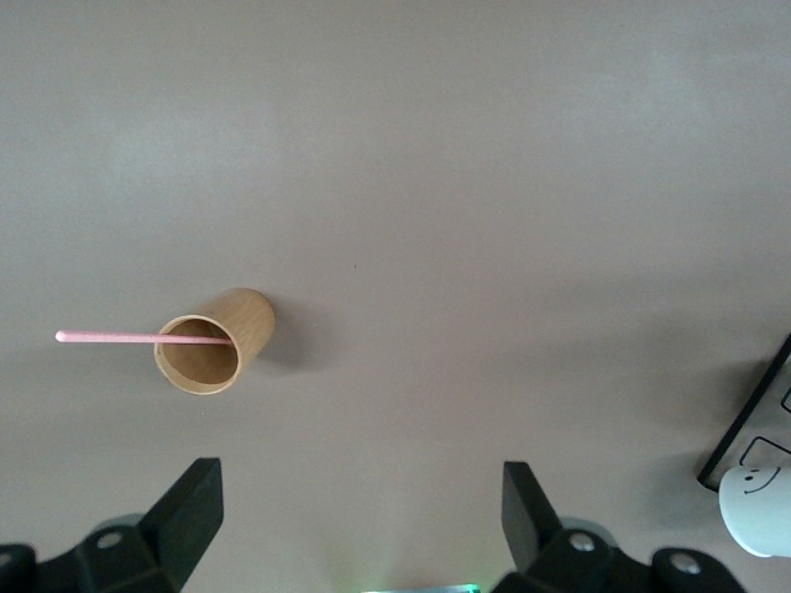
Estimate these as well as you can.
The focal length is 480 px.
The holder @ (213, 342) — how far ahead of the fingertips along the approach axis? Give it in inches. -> 14.0 in
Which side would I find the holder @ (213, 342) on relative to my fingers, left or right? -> left
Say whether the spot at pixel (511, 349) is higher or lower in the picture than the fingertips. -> higher
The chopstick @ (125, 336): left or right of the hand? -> left
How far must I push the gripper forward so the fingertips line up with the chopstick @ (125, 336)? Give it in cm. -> 23.6 cm
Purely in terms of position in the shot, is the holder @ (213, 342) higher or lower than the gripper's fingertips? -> higher
